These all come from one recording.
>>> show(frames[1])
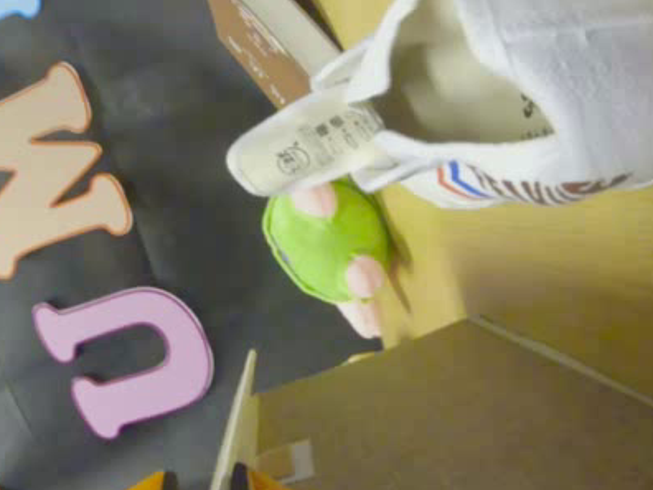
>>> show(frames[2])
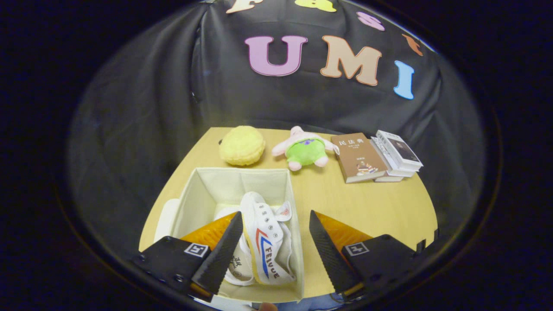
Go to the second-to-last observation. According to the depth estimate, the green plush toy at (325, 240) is 19.7 inches from the camera.
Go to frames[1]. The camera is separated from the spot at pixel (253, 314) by 39.3 inches.
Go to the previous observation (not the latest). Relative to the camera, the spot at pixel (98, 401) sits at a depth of 38.4 inches.
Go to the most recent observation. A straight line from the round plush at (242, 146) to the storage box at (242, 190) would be 7.8 inches long.
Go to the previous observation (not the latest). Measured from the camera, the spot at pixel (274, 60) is 20.2 inches away.
